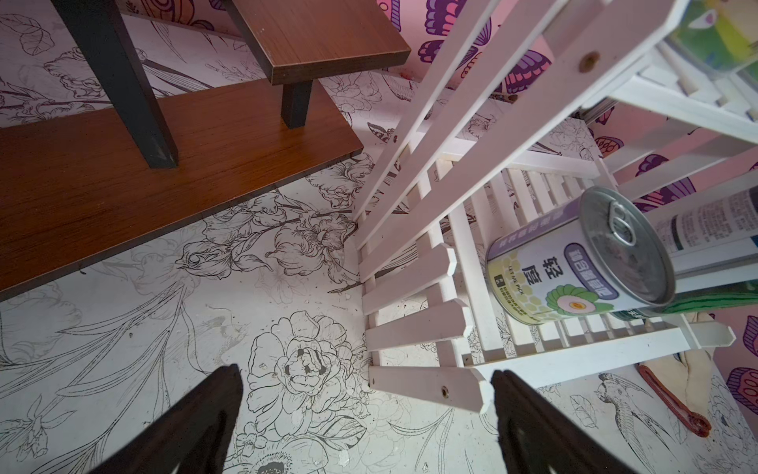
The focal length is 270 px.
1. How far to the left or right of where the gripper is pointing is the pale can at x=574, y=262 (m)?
0.126 right
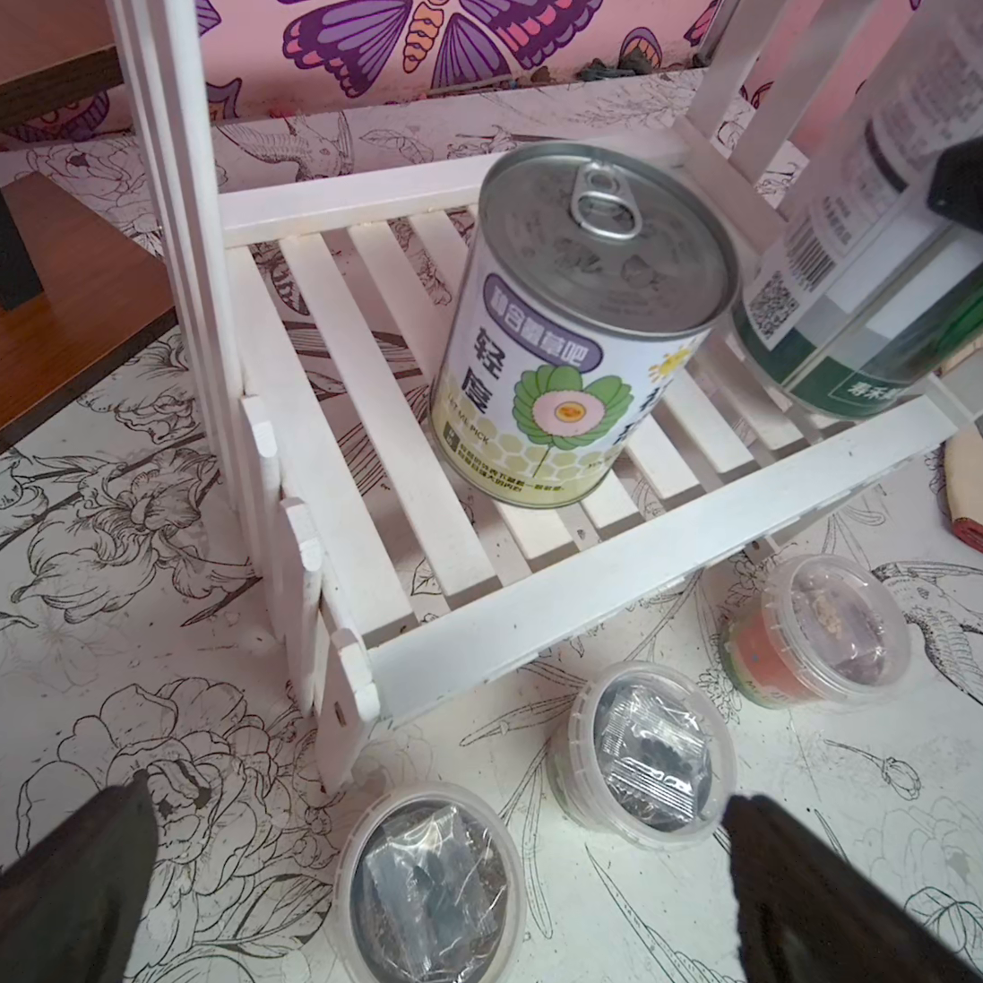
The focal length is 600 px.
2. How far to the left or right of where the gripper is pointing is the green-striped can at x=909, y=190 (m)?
0.138 right
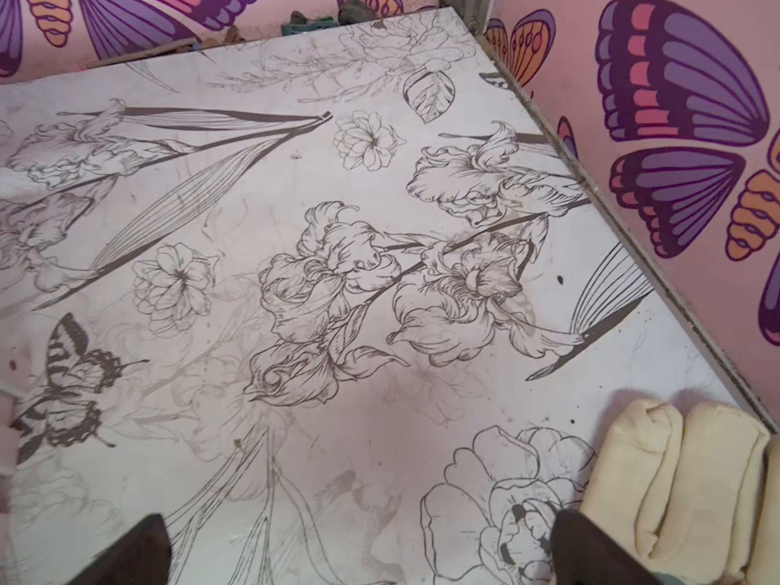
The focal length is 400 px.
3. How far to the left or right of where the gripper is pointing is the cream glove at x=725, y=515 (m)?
0.165 right
